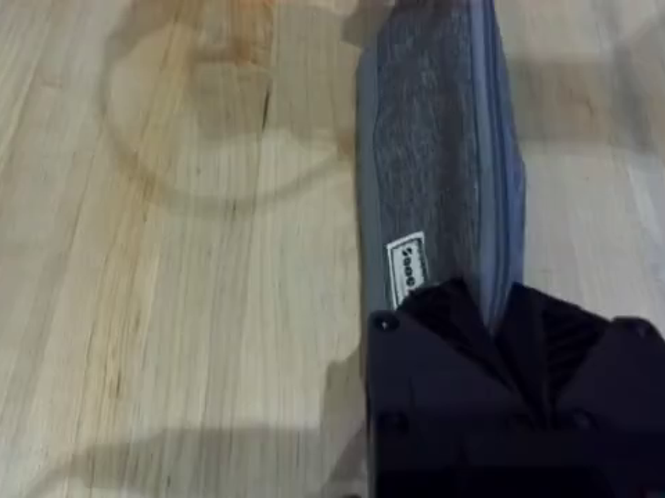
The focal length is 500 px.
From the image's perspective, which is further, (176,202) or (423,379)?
(176,202)

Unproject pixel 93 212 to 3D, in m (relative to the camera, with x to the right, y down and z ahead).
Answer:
(-0.127, -0.019, 0.276)

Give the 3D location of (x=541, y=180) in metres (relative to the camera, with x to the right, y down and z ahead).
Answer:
(0.127, -0.042, 0.301)

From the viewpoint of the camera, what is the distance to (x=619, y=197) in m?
0.299

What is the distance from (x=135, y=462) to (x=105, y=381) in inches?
1.58

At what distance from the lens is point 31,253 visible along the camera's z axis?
0.265m

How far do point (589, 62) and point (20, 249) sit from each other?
14.53 inches

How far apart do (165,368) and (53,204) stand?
11.1 cm

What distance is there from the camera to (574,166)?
1.005 feet

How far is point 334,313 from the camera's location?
0.260 m

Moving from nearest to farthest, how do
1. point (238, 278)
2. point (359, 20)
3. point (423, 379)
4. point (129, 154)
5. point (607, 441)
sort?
point (607, 441)
point (423, 379)
point (238, 278)
point (129, 154)
point (359, 20)

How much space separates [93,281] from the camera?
0.260 meters

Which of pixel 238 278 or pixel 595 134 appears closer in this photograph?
pixel 238 278

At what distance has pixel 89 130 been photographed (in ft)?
0.972

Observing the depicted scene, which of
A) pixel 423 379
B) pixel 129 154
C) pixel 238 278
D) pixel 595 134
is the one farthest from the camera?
pixel 595 134

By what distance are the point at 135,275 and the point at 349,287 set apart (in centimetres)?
11.0

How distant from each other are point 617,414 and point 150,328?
21.1 centimetres

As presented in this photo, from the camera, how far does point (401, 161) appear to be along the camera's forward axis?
0.232 meters

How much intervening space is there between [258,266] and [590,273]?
0.185 m

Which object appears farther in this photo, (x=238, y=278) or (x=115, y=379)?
(x=238, y=278)

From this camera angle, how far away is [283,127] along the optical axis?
1.001 ft

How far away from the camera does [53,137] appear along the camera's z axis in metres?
0.293

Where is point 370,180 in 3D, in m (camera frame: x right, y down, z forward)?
(0.020, -0.035, 0.256)
